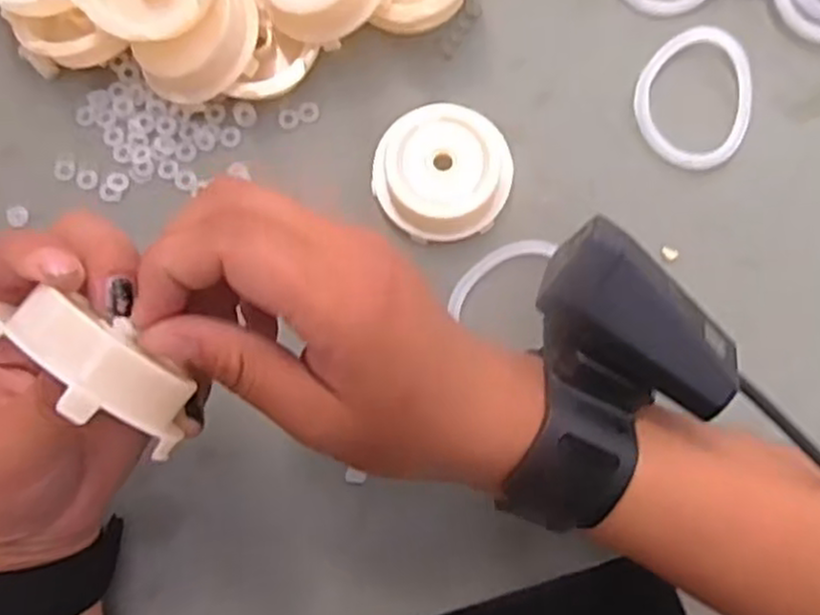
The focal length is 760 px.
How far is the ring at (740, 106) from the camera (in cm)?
33.3
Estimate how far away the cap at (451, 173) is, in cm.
32.4
